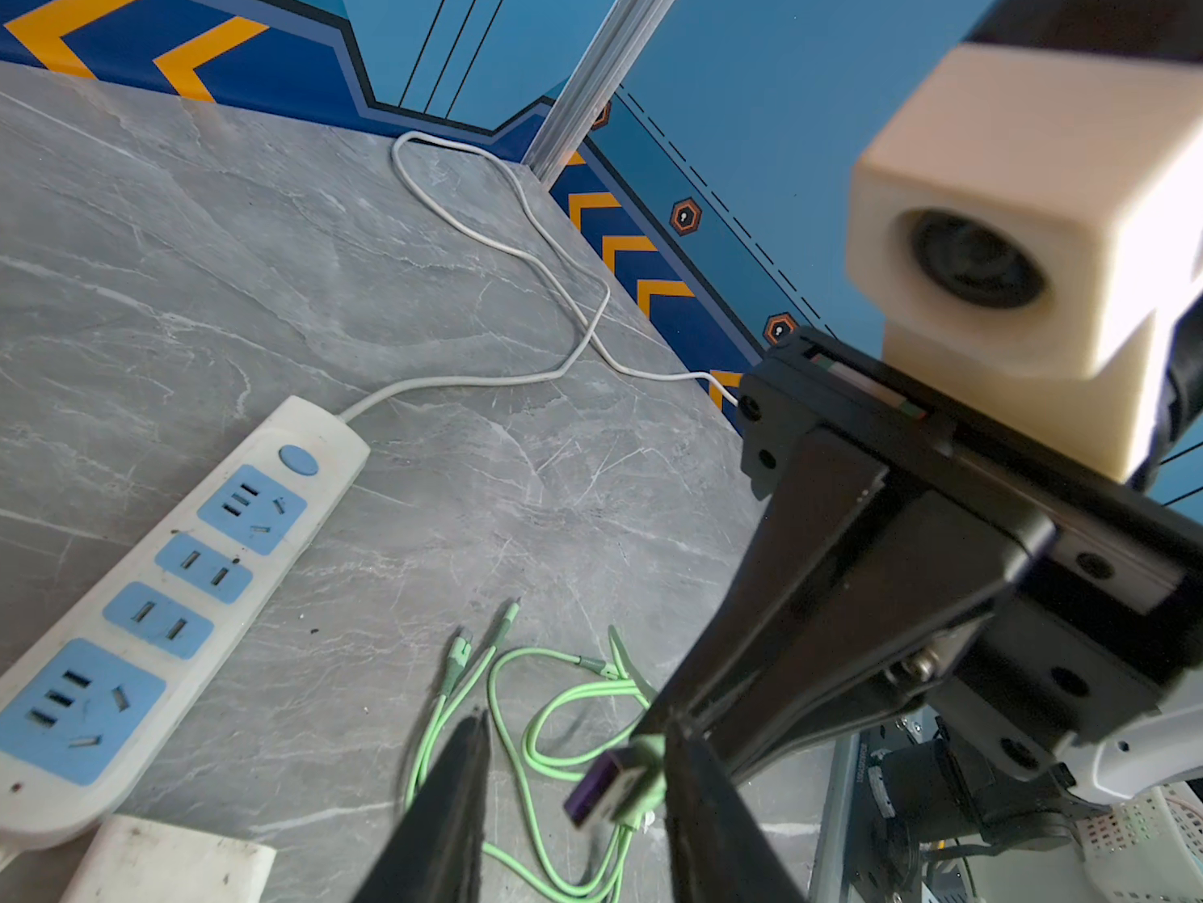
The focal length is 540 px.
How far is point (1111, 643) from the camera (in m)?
0.11
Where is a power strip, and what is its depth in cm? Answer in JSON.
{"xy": [54, 744], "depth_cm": 17.1}
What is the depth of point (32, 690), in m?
0.17
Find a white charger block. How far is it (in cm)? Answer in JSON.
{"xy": [161, 876], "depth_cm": 16.8}
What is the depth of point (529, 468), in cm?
42.7
